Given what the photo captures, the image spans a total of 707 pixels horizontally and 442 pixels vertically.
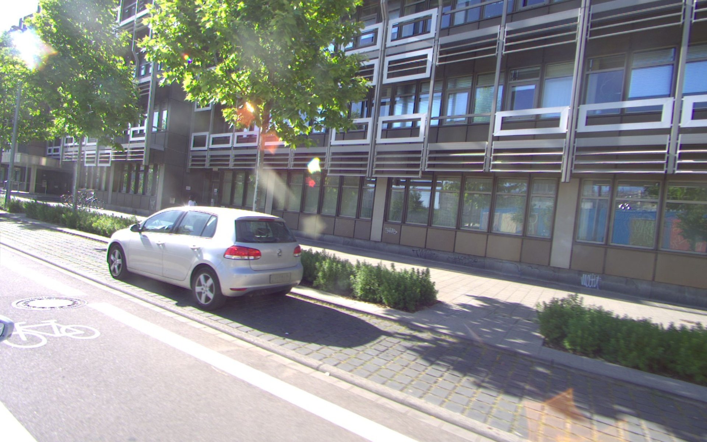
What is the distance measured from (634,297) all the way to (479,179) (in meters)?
6.34

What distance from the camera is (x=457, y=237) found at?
1456 centimetres

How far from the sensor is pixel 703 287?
34.1ft

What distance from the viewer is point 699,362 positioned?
4463mm

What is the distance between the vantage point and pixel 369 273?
22.8 feet

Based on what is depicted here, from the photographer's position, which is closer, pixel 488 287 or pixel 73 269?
pixel 73 269

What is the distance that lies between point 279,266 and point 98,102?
42.4 feet

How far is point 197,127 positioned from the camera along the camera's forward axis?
2463 centimetres

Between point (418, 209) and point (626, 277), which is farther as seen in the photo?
point (418, 209)

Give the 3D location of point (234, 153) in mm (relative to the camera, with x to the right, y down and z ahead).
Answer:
(-7136, -4406, 21465)

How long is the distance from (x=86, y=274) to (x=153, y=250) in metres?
2.25

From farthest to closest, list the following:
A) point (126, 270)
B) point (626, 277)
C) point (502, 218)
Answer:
point (502, 218), point (626, 277), point (126, 270)

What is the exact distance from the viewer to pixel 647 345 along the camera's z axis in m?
4.72

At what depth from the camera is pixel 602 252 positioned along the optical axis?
38.6 feet

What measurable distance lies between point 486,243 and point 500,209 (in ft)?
4.51

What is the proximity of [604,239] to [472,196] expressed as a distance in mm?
4709

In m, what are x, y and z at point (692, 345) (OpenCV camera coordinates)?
(4.24, 1.39, 4.57)

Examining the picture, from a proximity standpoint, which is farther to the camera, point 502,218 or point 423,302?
point 502,218

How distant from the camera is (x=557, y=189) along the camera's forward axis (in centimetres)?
1262

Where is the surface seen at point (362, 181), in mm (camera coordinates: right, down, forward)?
(351, -2311, 17446)

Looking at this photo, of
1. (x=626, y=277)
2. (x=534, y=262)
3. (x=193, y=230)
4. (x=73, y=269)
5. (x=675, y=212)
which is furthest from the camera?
(x=675, y=212)

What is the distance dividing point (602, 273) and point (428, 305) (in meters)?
8.11

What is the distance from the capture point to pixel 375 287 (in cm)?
690
